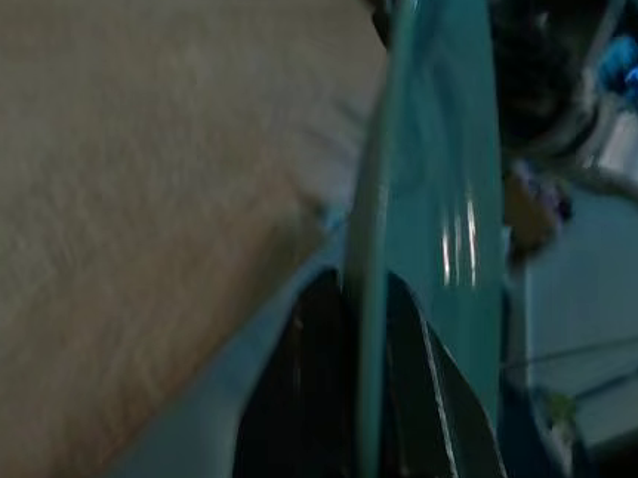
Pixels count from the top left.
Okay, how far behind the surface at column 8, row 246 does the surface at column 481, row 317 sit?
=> 6.3cm
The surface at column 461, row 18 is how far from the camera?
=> 18.6cm
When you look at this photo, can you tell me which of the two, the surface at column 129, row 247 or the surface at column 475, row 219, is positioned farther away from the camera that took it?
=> the surface at column 475, row 219
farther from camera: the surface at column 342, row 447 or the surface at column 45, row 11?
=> the surface at column 45, row 11
